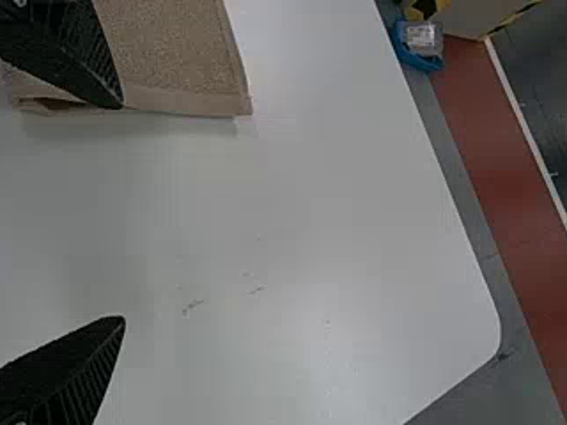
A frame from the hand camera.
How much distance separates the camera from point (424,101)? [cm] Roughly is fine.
~201 cm.
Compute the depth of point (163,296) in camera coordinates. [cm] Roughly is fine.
~24 cm.
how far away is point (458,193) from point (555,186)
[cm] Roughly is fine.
~110 cm.
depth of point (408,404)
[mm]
~312 mm.
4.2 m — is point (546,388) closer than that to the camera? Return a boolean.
True
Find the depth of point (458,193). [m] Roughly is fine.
~1.91 m.
